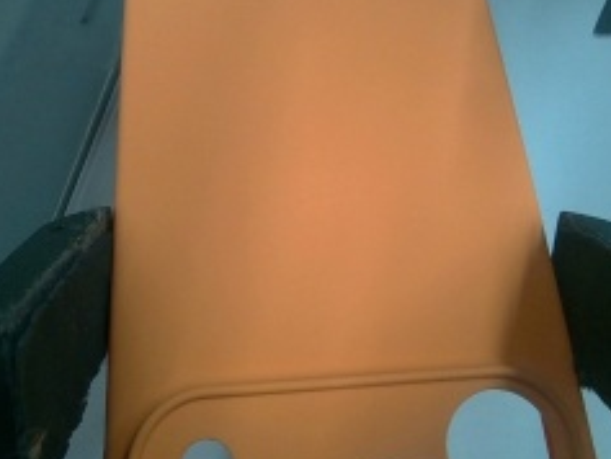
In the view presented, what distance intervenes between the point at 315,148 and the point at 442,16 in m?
0.04

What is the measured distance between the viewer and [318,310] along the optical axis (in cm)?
8.2

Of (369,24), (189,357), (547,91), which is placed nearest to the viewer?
(189,357)

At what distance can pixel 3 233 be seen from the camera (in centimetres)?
17.0

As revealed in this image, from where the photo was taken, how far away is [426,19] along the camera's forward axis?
0.10 m

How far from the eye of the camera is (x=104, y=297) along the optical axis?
0.08 meters

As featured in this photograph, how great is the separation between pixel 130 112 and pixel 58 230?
0.02 meters

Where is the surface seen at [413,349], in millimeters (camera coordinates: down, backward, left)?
(17, -81, -15)

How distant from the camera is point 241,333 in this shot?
81 millimetres

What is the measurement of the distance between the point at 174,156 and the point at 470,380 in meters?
0.06

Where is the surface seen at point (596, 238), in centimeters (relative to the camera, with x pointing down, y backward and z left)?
(0.1, -8.2, -4.2)

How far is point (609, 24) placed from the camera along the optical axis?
8.8 cm

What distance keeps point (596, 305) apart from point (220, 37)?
2.90 inches

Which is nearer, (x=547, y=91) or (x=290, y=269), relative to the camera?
(x=290, y=269)

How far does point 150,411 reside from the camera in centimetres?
7.7

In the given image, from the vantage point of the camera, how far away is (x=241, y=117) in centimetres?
9.2

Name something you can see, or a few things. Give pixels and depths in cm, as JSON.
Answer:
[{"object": "case", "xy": [313, 194], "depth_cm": 8.8}]

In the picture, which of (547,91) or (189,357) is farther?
(547,91)
